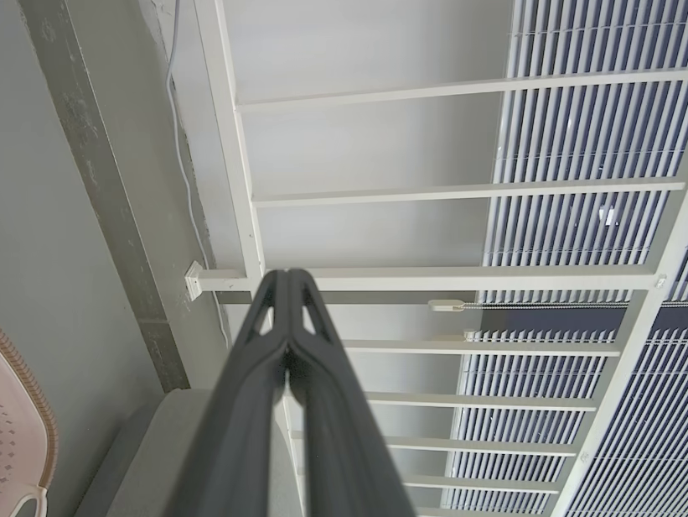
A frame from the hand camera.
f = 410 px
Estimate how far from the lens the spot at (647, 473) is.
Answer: 136.3 centimeters
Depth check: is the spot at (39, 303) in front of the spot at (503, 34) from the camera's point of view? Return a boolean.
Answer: true
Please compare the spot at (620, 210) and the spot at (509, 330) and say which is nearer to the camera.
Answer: the spot at (620, 210)
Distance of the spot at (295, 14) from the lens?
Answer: 86.0 centimeters
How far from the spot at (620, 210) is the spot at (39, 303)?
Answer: 106.9 centimeters
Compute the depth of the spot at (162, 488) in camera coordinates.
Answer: 57.7 centimeters
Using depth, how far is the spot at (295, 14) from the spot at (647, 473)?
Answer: 162.7 centimeters
